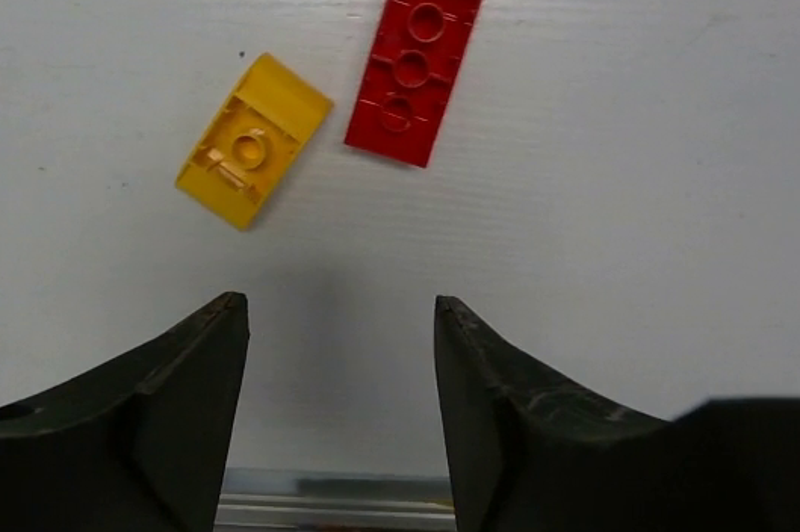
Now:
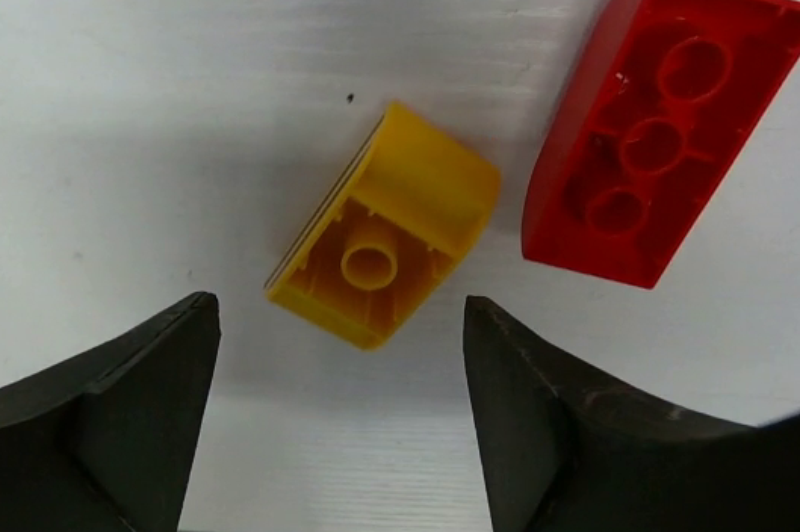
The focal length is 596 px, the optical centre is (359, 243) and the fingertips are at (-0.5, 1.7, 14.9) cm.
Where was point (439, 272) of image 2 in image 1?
[291, 153]
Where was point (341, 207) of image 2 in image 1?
[228, 104]
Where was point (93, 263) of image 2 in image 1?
[53, 175]
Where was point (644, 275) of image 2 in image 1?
[419, 157]
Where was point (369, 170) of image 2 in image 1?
[247, 80]
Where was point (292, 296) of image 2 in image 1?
[193, 178]
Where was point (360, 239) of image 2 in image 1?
[239, 125]
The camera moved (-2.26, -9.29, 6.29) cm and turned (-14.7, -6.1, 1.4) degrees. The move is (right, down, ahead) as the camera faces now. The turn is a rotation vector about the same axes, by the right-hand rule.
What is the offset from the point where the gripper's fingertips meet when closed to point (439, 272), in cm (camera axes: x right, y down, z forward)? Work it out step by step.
In image 1: (291, 153)
Lens distortion: small
With the camera's turn undone = (291, 153) rotated by (14.7, 6.1, -1.4) degrees = (348, -11)
Parallax in y = -11 − 272 = -283 px
Pixels from centre = -11 − 243 = -254 px
Depth = (focal length × move down − pixels from centre × move ahead) / parallax = (596 × (-9.29) − (-254) × 6.29) / (-283) = (-5536.84 − (-1597.66)) / (-283) = -3939.18 / (-283) = 13.9 cm
Right of the camera = (x − centre x) × depth / focal length = (439 − 359) × 13.9 / 596 = 1.9 cm
Down from the camera = (y − centre y) × depth / focal length = (272 − 243) × 13.9 / 596 = 0.7 cm
From the fingertips = (right, down, depth) − fingertips = (1.9, 0.7, 13.9) − (-0.5, 1.7, 14.9) = (2.4, -1.0, -1.0) cm
Would the fingertips close on that exact spot? maybe
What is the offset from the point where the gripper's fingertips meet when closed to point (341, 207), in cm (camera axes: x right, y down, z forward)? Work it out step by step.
In image 1: (228, 104)
Lens distortion: small
With the camera's turn undone = (228, 104) rotated by (14.7, 6.1, -1.4) degrees = (278, -64)
Parallax in y = -64 − 207 = -271 px
Pixels from centre = -64 − 243 = -307 px
Depth = (focal length × move down − pixels from centre × move ahead) / parallax = (596 × (-9.29) − (-307) × 6.29) / (-271) = (-5536.84 − (-1931.03)) / (-271) = -3605.81 / (-271) = 13.3 cm
Right of the camera = (x − centre x) × depth / focal length = (341 − 359) × 13.3 / 596 = -0.4 cm
Down from the camera = (y − centre y) × depth / focal length = (207 − 243) × 13.3 / 596 = -0.8 cm
From the fingertips = (right, down, depth) − fingertips = (-0.4, -0.8, 13.3) − (-0.5, 1.7, 14.9) = (0.1, -2.5, -1.6) cm
Would the fingertips close on that exact spot? no
